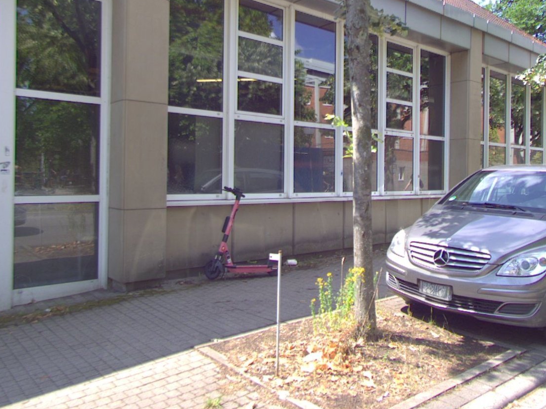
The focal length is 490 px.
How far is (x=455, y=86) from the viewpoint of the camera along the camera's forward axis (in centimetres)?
1065

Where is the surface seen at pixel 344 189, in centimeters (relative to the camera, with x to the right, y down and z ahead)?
(131, -27, 886)

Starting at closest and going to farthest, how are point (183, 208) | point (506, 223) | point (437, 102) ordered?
point (506, 223), point (183, 208), point (437, 102)

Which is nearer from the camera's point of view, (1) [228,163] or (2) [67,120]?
(2) [67,120]

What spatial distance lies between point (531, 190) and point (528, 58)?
19.9 feet

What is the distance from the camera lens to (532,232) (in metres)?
4.40

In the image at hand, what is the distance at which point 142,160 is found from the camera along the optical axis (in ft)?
19.2

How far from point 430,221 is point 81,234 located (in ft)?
13.5

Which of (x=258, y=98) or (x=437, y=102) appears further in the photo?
(x=258, y=98)

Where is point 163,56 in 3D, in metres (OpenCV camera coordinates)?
(-1.33, -1.74, 5.93)

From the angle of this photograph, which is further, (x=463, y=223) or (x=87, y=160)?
(x=87, y=160)

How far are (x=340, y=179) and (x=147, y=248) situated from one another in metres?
3.92

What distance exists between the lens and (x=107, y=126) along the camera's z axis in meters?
6.06

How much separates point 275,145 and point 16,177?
3.74m

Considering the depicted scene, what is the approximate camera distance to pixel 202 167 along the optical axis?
7072 mm

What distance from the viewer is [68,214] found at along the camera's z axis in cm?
645

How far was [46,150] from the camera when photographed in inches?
223

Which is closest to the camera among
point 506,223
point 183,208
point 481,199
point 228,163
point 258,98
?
point 506,223

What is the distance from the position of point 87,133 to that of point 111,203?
2.80 feet

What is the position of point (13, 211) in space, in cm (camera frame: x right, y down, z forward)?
(-284, 7, 547)

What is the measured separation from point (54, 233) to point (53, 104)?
4.77 ft

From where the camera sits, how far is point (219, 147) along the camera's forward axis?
7.20 m

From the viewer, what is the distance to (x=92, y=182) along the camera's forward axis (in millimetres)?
6104
